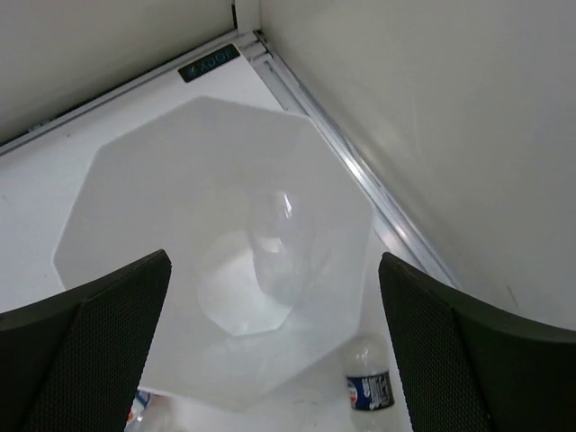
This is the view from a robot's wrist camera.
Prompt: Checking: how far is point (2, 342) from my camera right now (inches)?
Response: 2.5 in

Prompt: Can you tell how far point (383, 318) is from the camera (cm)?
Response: 50.9 cm

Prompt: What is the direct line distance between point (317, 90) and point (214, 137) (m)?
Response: 0.354 m

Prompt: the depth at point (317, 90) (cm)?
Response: 60.8 cm

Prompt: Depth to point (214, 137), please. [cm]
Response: 30.9 cm

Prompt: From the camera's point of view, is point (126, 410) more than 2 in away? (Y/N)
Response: Y

